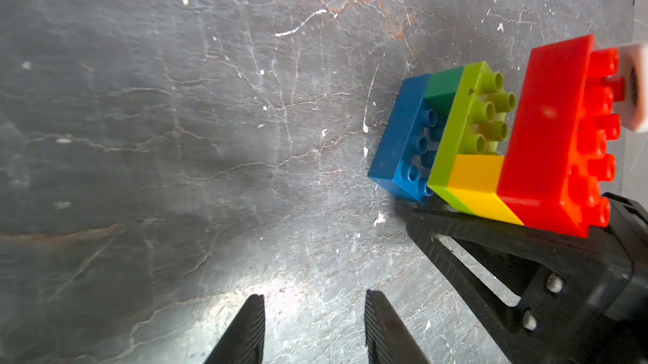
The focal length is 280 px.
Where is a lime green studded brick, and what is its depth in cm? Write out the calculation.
Pixel: (476, 128)
Edges: (445, 128), (497, 144)
Size in the image = sqrt((497 - 445)^2 + (144 - 128)^2) = 54 px
True size ≈ 2.8 cm
Distance = focal length * true size / size in the image = 280 * 2.8 / 54 = 14.5 cm
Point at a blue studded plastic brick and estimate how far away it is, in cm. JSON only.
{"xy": [403, 162], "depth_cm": 14.7}
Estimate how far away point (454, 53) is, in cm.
20.1
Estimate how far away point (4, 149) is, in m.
0.079
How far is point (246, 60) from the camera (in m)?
0.117
